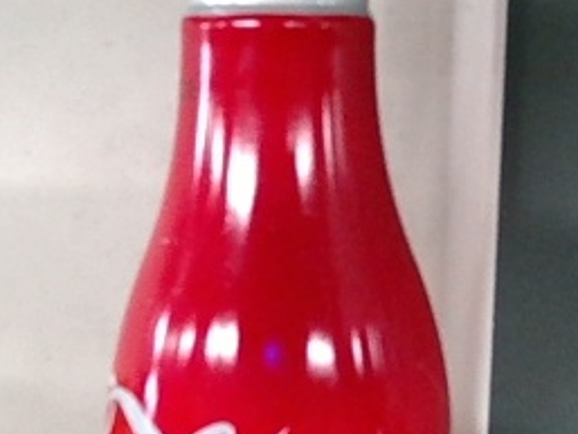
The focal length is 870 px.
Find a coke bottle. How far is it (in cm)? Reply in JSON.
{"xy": [280, 428], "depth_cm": 10.4}
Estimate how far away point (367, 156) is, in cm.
11.1
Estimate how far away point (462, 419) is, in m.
0.184
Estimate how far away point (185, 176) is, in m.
0.110
